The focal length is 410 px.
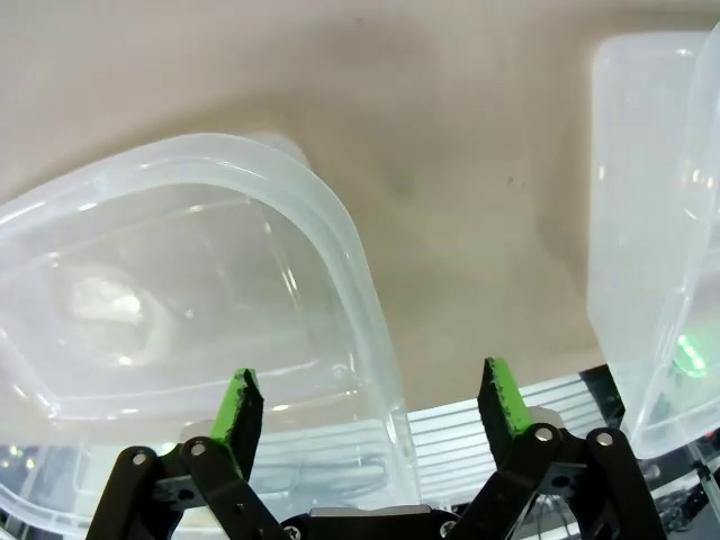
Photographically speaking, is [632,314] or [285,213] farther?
[632,314]

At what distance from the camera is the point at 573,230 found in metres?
0.189

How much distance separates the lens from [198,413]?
0.828 ft

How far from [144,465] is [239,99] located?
135 mm

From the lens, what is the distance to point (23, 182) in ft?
0.513

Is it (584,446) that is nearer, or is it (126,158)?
(584,446)

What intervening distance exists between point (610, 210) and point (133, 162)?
23.4 centimetres

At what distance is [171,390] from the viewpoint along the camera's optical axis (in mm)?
240

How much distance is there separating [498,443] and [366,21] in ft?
0.502

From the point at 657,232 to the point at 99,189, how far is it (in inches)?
11.74

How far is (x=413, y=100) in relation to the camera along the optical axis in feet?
0.502

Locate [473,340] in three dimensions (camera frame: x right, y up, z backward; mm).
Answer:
(65, -36, -226)

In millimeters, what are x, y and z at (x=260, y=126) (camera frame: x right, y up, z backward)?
(-41, 62, -156)

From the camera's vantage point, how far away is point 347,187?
6.81 inches

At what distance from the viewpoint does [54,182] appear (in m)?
0.159

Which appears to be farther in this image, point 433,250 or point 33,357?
point 33,357

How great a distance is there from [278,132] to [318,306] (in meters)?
0.090

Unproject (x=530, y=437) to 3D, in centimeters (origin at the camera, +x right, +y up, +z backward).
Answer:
(4.3, -4.0, -9.1)

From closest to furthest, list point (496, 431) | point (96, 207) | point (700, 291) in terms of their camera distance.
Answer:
point (496, 431) → point (96, 207) → point (700, 291)

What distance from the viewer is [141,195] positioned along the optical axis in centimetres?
16.8

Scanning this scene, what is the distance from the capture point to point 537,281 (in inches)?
8.09

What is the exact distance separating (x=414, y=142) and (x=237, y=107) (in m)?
0.074

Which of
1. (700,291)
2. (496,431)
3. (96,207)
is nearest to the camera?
(496,431)
